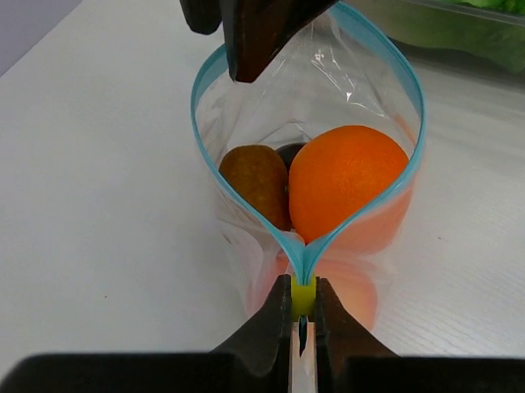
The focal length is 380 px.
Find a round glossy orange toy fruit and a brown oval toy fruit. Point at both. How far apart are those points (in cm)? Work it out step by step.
Round glossy orange toy fruit: pixel (346, 177), depth ≈ 20.7 cm
Brown oval toy fruit: pixel (255, 182), depth ≈ 22.1 cm
Offset across the image ≈ 5.1 cm
Depth offset = 22.1 - 20.7 = 1.4 cm
Distance = sqrt(offset across the image^2 + depth offset^2) = sqrt(5.1^2 + 1.4^2) = 5.3 cm
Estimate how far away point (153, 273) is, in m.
0.319
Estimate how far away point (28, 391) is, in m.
0.031
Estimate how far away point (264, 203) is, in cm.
22.0
